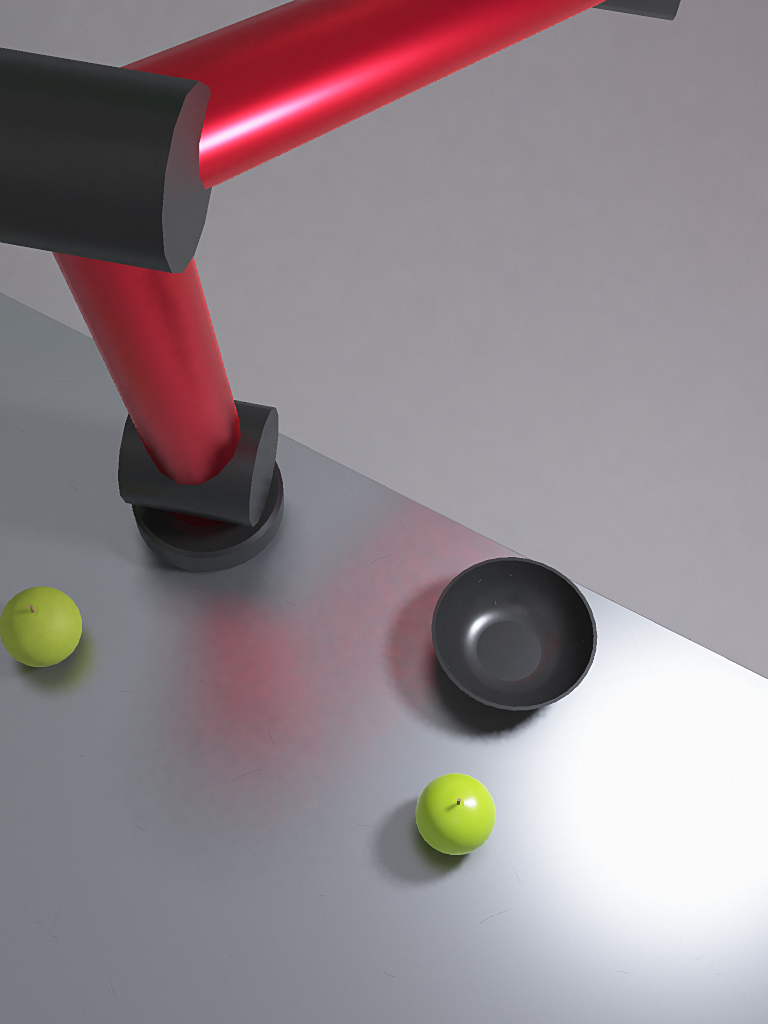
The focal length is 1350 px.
Question: Work out how far the bowl at pixel (x=514, y=633) is from the camera's viewpoint.
A. 1.17 meters B. 1.89 meters C. 3.05 meters D. 4.94 meters
Answer: A

Question: What's the camera depth reading for pixel (x=147, y=18)?
A. 3.87 meters B. 2.54 meters
Answer: B

Question: Which one is less deep in the scene, pixel (x=39, y=149) or pixel (x=169, y=526)?
A. pixel (x=39, y=149) B. pixel (x=169, y=526)
Answer: A

Question: Q: distance between the bowl at pixel (x=514, y=633) and pixel (x=495, y=800)?
A. 0.09 meters B. 0.05 meters C. 0.15 meters D. 0.03 meters
Answer: C

Question: For pixel (x=270, y=269) and pixel (x=508, y=721), which is farther from the camera?
A. pixel (x=270, y=269) B. pixel (x=508, y=721)
Answer: A

Question: Compute the depth of pixel (x=187, y=23) in camera coordinates.
A. 2.53 meters B. 1.31 meters
Answer: A

Question: From where this photo was taken, how far away is pixel (x=495, y=800)?
A. 0.15 meters B. 1.10 meters C. 0.57 meters D. 0.29 meters
Answer: B

